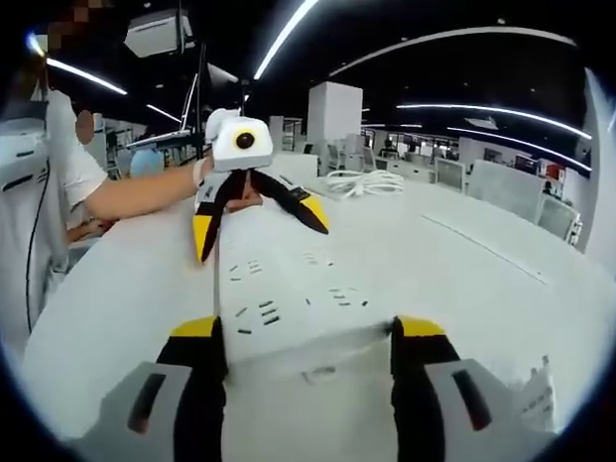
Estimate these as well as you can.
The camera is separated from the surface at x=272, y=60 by 3.13 m.
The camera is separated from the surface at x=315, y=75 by 3.90 m.
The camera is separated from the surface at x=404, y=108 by 4.33 m.
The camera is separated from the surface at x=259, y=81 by 4.28 m.
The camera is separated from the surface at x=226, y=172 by 0.25 m.
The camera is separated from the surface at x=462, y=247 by 0.25 m.
